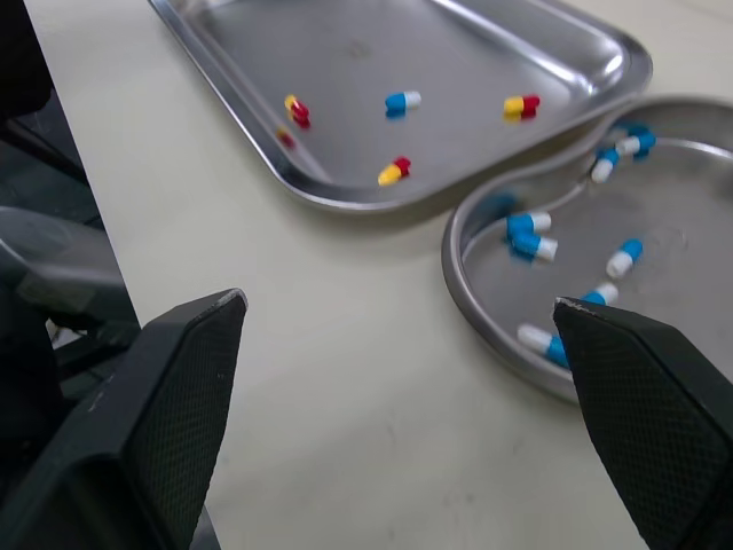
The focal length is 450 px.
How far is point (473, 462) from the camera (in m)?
0.141
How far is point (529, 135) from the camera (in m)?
0.198
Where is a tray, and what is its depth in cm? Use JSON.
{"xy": [341, 54], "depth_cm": 29.3}
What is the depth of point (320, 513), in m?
0.136
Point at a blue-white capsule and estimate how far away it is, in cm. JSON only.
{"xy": [604, 291], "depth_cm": 16.6}
